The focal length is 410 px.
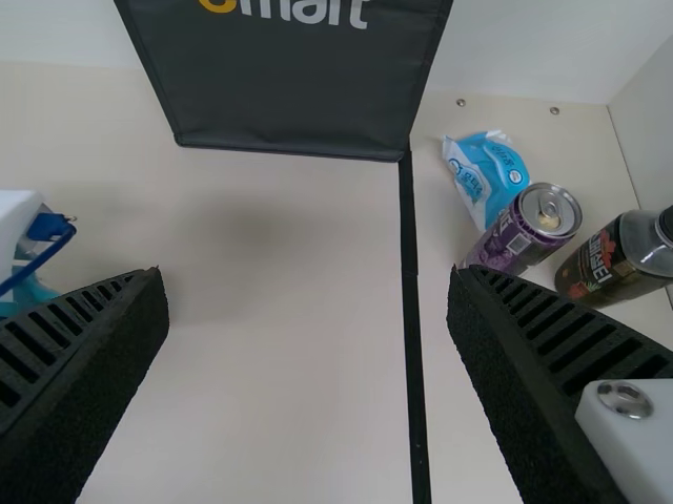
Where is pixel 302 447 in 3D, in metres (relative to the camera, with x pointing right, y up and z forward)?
(-0.033, -0.184, 0.386)

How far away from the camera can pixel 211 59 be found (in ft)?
1.321

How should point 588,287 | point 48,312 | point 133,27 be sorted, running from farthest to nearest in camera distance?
point 588,287, point 133,27, point 48,312

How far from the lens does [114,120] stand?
528mm

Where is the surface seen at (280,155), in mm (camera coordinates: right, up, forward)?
(-72, 121, 523)

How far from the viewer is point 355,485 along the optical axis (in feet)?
1.233

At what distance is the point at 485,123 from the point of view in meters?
0.574

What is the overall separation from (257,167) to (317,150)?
0.078 metres

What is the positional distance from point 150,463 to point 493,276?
0.386 m

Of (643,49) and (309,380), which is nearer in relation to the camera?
(309,380)

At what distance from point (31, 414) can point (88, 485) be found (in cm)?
38.8

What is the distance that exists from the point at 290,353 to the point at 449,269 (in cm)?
20.3

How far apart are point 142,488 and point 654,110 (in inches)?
28.13

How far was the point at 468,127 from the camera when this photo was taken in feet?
1.866

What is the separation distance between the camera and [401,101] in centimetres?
44.7

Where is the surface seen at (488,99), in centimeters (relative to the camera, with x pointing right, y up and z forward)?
(21.9, 22.1, 59.5)

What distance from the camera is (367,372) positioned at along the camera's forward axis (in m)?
0.420

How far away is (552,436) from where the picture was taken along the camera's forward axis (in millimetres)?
63

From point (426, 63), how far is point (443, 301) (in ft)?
0.816

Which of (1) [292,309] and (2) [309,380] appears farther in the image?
(1) [292,309]

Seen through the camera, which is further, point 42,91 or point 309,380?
point 42,91

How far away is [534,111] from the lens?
59.1 cm

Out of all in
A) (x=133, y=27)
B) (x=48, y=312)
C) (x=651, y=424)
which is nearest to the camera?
(x=651, y=424)
